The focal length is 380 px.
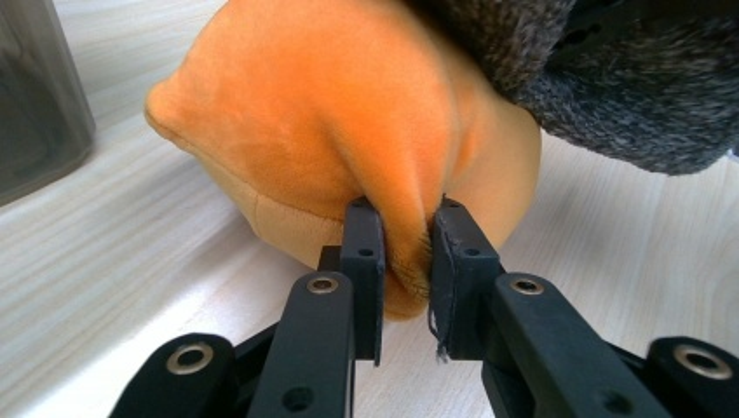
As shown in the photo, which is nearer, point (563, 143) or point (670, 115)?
point (670, 115)

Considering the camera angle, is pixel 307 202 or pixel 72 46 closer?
pixel 307 202

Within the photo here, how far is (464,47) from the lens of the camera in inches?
4.35

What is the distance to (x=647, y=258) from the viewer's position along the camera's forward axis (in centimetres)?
20.2

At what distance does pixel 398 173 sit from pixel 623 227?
188mm

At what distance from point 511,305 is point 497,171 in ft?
0.199

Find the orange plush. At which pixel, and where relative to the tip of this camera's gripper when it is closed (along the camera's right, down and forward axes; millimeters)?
(332, 105), offset (-20, -36, -9)

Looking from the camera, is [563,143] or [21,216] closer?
[21,216]

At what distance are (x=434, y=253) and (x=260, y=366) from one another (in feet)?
0.149

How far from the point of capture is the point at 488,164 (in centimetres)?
11.1

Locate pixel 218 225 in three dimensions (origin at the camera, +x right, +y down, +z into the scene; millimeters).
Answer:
(-67, 7, 169)

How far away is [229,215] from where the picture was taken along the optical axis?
173 millimetres

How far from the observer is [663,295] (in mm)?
188

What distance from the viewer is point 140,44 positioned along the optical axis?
0.804ft

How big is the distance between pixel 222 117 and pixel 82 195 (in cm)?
11.0

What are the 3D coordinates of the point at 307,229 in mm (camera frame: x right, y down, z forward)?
(-19, 6, 113)

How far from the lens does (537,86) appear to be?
0.125 metres

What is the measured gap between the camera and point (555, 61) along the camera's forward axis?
0.402 feet
